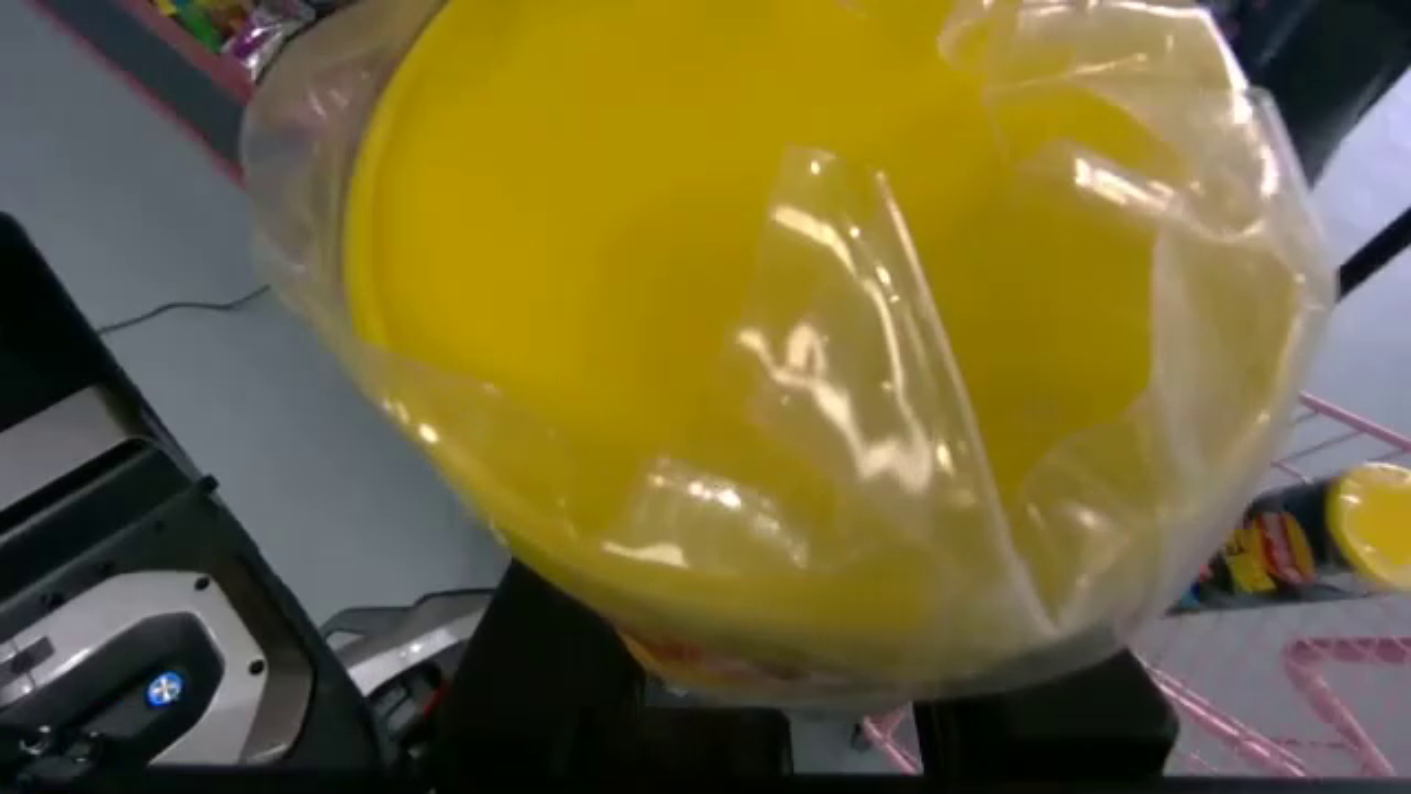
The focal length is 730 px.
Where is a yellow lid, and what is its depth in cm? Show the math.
Location: (1370, 506)
Edge pixels: (1370, 464), (1370, 578)
Size in pixels = 578 − 464 = 114 px
Actual size ≈ 6.4 cm
Depth = focal length × actual size / size in pixels = 730 × 6.4 / 114 = 41.0 cm
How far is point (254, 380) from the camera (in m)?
1.417
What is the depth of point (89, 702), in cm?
38.4
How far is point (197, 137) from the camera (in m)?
1.697
